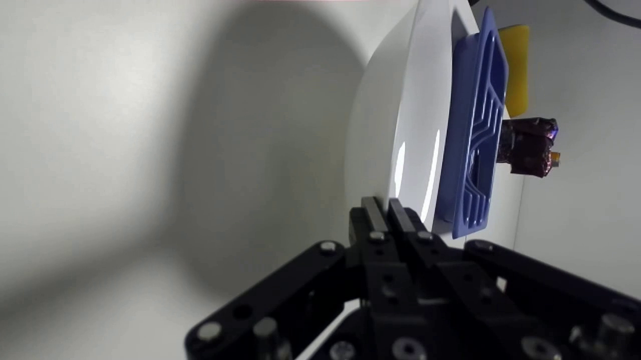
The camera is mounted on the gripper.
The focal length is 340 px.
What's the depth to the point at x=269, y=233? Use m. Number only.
0.226
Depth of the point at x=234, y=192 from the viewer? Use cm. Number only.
19.7
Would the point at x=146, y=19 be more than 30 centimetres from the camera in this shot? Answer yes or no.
No
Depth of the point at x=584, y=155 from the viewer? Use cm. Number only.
163.9
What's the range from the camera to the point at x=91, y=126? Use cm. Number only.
13.4
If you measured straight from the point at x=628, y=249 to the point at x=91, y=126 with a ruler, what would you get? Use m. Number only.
2.069
